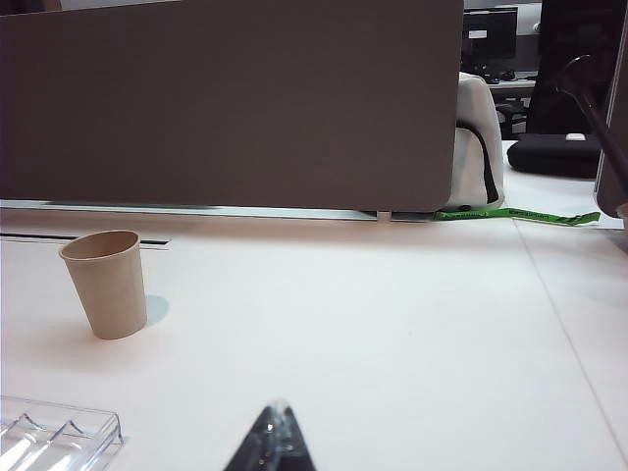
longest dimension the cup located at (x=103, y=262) 0.112 m
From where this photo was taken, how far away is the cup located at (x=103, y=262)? 0.407 m
